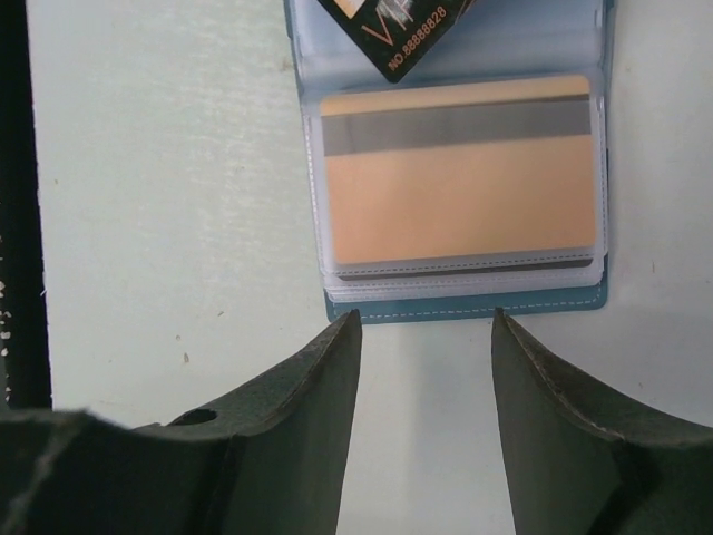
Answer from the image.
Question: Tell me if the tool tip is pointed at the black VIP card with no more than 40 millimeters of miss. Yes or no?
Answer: No

